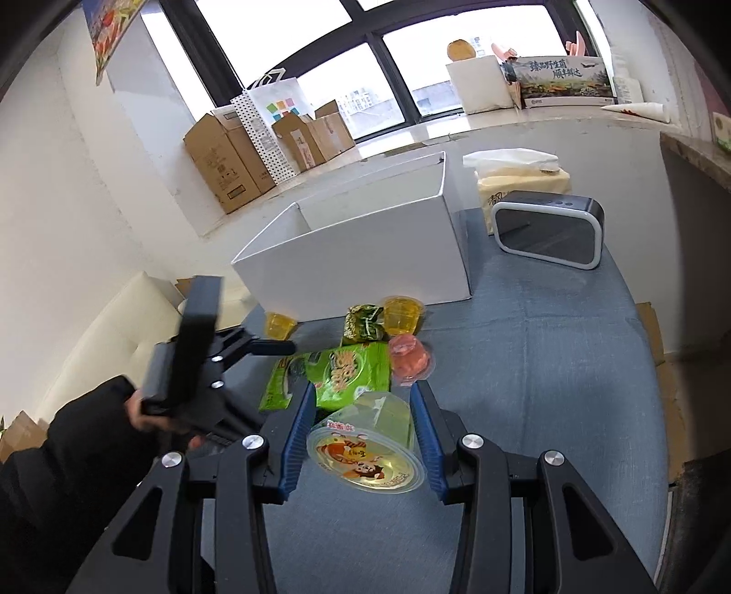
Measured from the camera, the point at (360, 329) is 28.1 cm away.
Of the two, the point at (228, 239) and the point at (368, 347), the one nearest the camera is the point at (368, 347).
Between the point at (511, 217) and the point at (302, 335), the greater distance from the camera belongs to the point at (302, 335).
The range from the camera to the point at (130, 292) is 97.9 cm.
